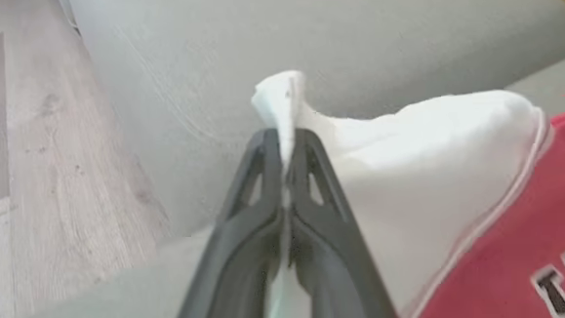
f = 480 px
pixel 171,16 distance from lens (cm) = 69.0
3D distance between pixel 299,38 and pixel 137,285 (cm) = 35.1
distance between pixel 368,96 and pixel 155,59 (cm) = 29.5
